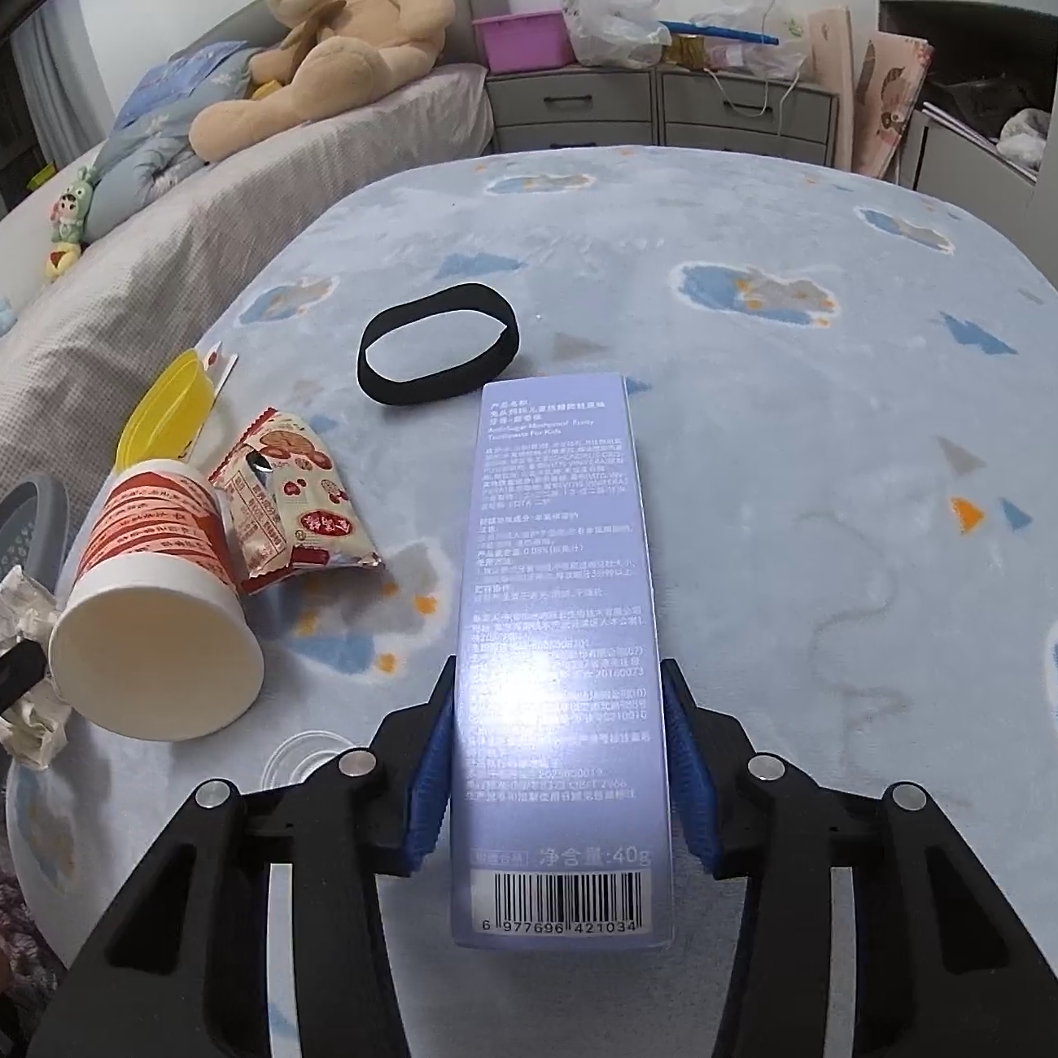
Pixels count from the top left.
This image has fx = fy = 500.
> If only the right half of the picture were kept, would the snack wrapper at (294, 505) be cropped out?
yes
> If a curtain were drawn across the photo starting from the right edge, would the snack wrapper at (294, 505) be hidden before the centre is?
no
